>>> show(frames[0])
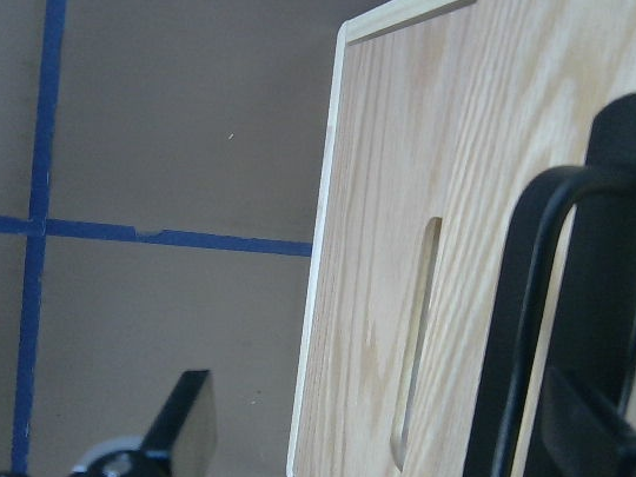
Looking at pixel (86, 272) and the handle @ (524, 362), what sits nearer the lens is the handle @ (524, 362).
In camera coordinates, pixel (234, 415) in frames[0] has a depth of 387 millimeters.
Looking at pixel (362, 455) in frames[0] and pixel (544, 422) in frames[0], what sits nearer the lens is pixel (544, 422) in frames[0].
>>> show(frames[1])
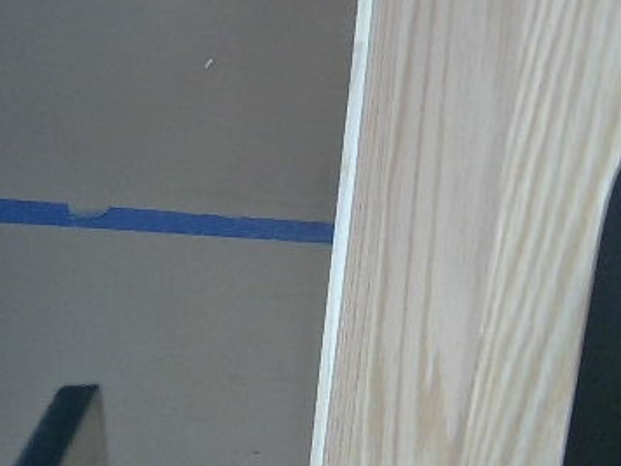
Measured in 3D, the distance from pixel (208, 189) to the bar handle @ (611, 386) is 240 millimeters.
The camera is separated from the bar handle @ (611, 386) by 127 millimeters.
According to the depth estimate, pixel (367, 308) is 332 millimeters from the camera.
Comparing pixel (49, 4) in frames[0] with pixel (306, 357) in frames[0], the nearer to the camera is pixel (49, 4) in frames[0].
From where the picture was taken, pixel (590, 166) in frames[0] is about 142 millimeters away.
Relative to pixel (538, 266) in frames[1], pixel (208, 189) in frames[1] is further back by 136 millimeters.
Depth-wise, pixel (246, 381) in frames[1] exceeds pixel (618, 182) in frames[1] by 240 millimeters.
